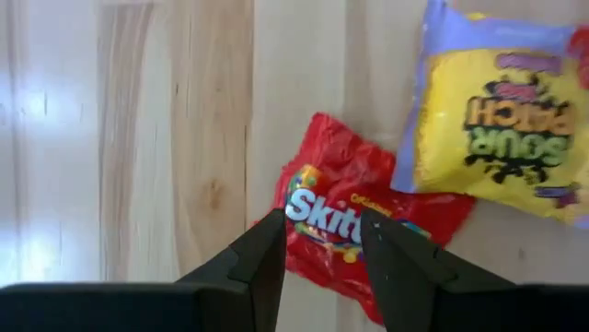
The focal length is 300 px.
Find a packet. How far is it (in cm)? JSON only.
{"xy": [493, 147], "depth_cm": 10.6}
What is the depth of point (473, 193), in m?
0.114
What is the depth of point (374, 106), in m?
0.134
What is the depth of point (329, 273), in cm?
13.2
